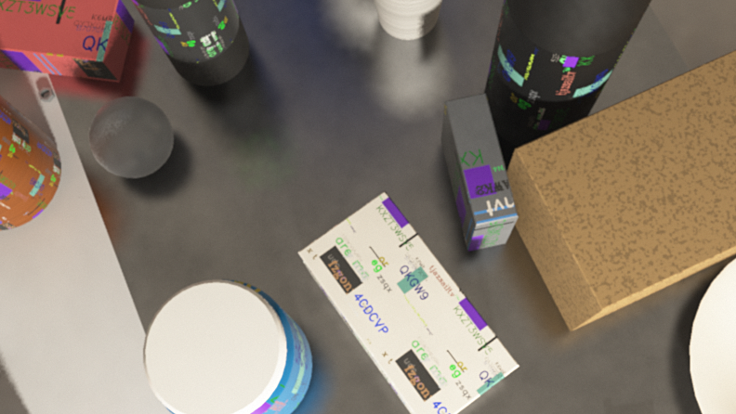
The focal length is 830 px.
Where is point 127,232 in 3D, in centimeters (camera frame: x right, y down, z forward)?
(-17.1, 1.8, 59.3)

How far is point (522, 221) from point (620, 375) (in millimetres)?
121

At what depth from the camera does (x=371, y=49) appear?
0.622 meters

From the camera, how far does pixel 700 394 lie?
52.2 cm

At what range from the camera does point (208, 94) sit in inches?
24.35

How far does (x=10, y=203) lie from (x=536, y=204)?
1.132 ft

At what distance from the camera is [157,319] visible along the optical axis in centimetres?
45.7

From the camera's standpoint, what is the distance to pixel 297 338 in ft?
1.629

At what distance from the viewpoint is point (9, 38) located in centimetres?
59.7

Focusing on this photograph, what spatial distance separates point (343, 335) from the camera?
565 millimetres

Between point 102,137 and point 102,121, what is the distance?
1.2cm

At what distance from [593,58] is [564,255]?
0.116 meters

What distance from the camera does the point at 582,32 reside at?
0.423m

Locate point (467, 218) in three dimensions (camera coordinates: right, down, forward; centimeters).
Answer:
(6.5, 0.8, 53.8)

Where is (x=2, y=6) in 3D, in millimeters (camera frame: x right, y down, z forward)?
(-264, -145, 604)

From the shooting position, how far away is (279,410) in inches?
19.64
